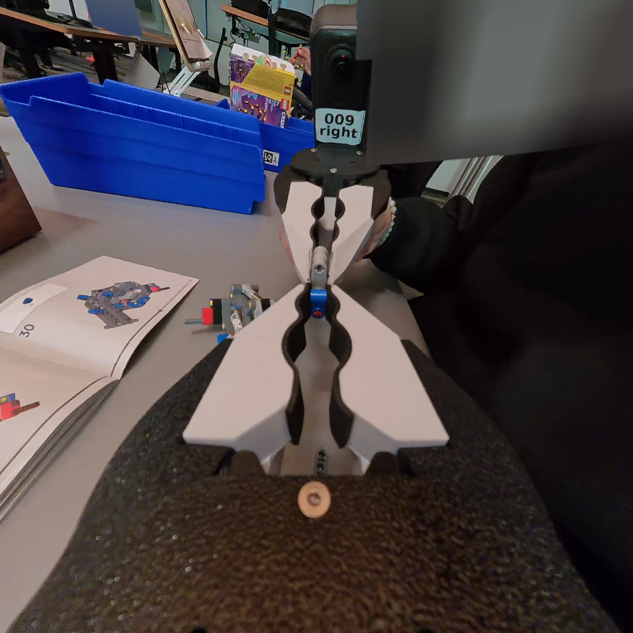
<question>How far does the camera sit from the half-built model near <233, 310>? I need it in metres.</question>
<answer>0.249 metres</answer>
<question>Give me the direct distance from point <194, 553> to the half-built model near <233, 310>. I need it in metres.</question>
<answer>0.219 metres</answer>
<question>Point <489, 546> — depth? I need it in metres.</question>
<answer>0.044 metres</answer>
<question>Is point <630, 325> or point <194, 553> the nearer one?</question>
<answer>Point <194, 553></answer>
<question>Is point <615, 273> at less than 0.3 metres from the camera? True or false?</question>
<answer>True</answer>
<question>How far back from the lens is point <631, 385>? I need it in metres.</question>
<answer>0.139 metres</answer>
<question>How far do you reckon point <631, 385> is from point <615, 273>? I need it in metres.</question>
<answer>0.069 metres</answer>
